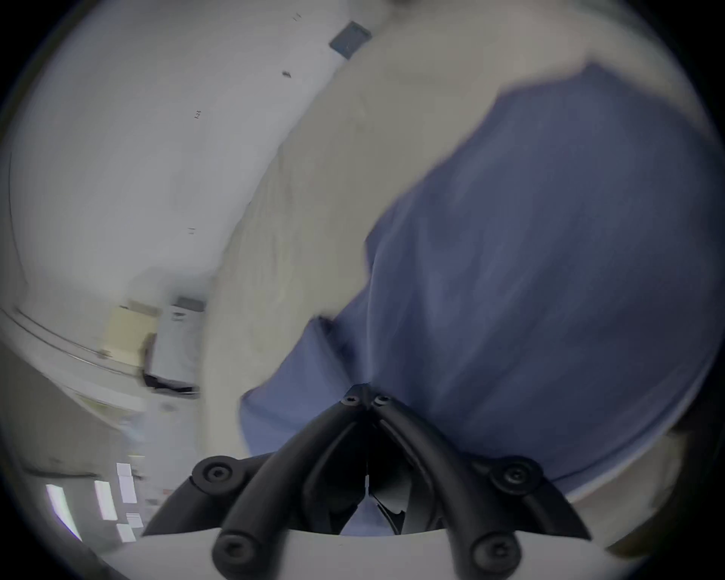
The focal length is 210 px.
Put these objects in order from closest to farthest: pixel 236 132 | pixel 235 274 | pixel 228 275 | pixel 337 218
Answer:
pixel 337 218 < pixel 235 274 < pixel 228 275 < pixel 236 132

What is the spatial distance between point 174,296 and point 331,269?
5.530ft

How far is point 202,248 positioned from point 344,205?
129.4 cm

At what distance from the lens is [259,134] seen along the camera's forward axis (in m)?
0.76

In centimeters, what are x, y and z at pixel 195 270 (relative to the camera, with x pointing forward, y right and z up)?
(112.6, -109.3, 13.5)

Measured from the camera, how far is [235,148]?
2.502 feet

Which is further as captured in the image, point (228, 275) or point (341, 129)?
point (228, 275)

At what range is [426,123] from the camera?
0.453 ft

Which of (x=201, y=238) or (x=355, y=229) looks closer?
(x=355, y=229)

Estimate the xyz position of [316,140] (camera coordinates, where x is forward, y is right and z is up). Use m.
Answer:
(0.327, -0.084, 0.276)

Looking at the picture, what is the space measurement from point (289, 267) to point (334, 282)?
0.10 m

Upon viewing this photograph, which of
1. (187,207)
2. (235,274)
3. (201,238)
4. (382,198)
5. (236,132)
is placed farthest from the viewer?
(201,238)

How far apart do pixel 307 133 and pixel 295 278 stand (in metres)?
0.41

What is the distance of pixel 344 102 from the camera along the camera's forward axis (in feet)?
0.98

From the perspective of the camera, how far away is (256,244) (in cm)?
39.5

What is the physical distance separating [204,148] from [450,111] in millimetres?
1138

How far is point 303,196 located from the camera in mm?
274

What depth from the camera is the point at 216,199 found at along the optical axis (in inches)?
35.44

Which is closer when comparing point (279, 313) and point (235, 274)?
point (279, 313)

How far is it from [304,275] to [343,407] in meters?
0.16

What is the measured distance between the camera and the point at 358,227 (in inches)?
6.68

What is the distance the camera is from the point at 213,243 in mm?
1063

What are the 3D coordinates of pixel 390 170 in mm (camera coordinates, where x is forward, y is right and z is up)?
(158, 22, 98)
